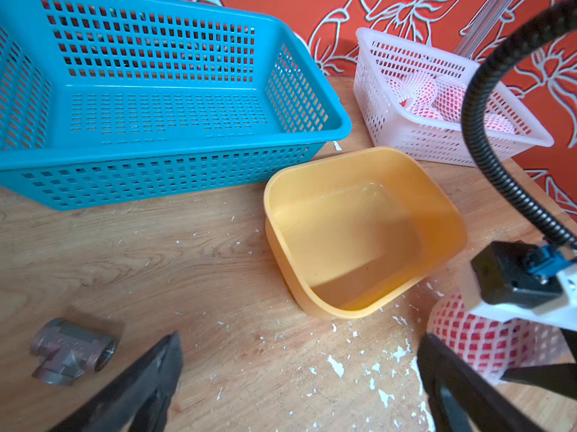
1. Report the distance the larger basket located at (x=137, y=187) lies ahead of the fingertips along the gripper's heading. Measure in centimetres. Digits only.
16.5
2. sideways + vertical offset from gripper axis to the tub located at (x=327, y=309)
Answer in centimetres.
2.3 to the right, then 7.2 down
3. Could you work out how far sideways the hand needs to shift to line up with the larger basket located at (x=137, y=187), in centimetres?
16.4 to the left
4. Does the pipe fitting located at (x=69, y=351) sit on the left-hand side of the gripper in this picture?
Yes.
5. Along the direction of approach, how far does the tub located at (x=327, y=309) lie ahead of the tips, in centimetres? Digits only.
8.2
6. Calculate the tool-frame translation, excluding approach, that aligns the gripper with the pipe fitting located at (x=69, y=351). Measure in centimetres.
16.7 to the left, then 7.7 down
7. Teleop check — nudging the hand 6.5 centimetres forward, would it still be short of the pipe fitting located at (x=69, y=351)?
No.
